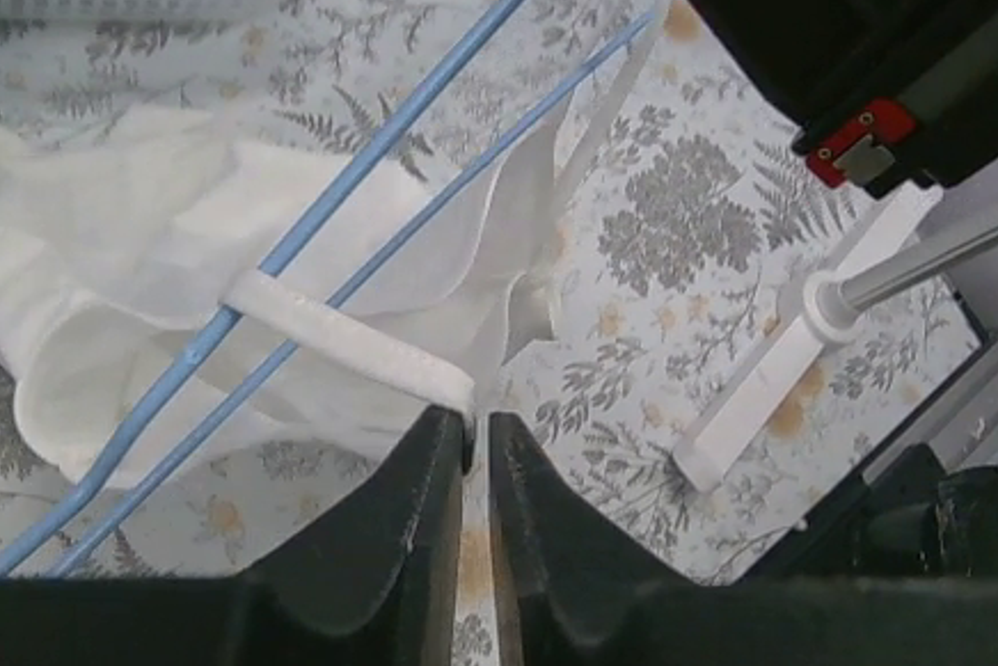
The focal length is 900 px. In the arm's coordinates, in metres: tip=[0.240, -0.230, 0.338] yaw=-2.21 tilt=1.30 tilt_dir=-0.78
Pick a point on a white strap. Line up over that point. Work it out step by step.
White strap: pixel (410, 369)
Going straight down, the gripper lands at: (165, 588)
Error right in the image ≈ -0.009 m, after correcting for the viewing angle (in raw pixels, the point is right of the landing spot)
Error up in the image ≈ 0.011 m
Image right, in the arm's axes = (cos(yaw), sin(yaw)) = (cos(-2.21), sin(-2.21)) = (-0.597, -0.803)
Image up, in the arm's axes = (-sin(yaw), cos(yaw)) = (0.803, -0.597)
Move = error right × image right + error up × image up = -0.009 × (-0.597, -0.803) + 0.011 × (0.803, -0.597) = (0.014, 0.001) m
Target = tip + move = (0.240, -0.230) + (0.014, 0.001) = (0.254, -0.229) m
Length of the move = √(0.014² + 0.001²) = 0.014 m
Lined up before moving (within 0.02 m)? 0.014 < 0.02, so yes
